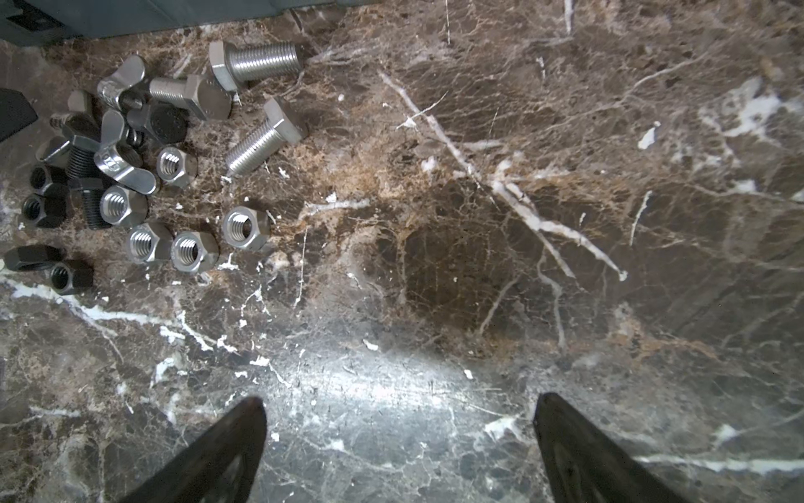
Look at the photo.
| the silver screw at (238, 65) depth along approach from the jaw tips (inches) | 5 |
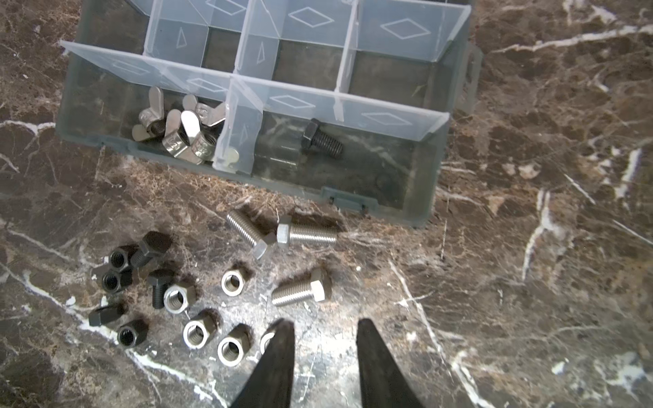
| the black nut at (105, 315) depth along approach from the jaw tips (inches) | 3 |
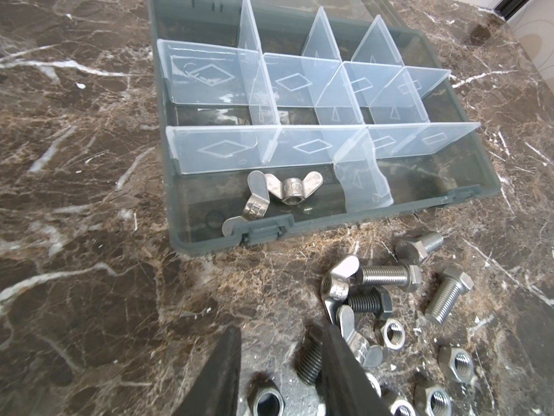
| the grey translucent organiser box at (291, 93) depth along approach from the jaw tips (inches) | 7 |
